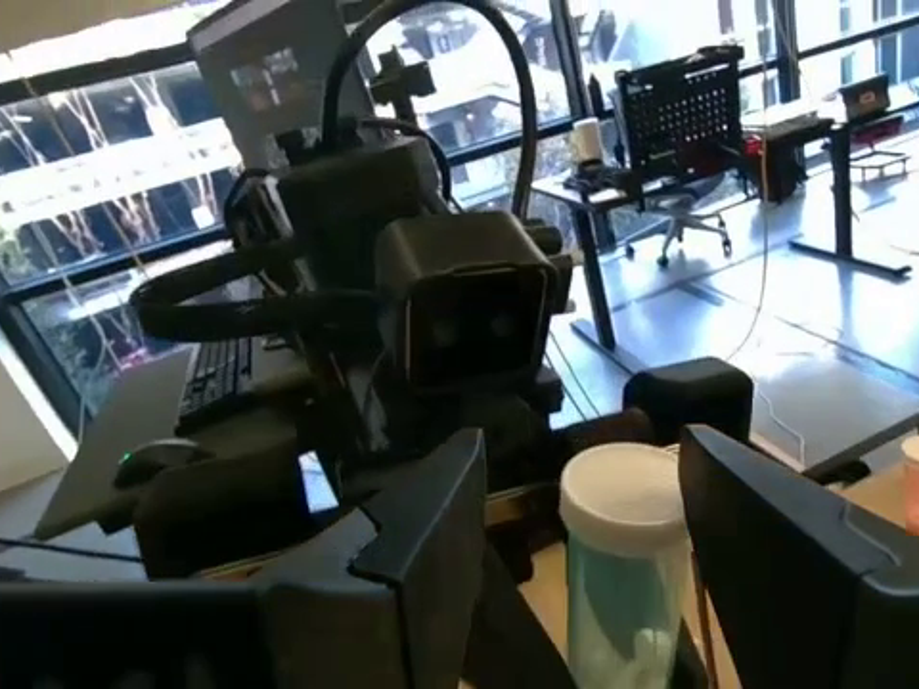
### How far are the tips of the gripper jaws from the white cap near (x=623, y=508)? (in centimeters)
1.1 cm

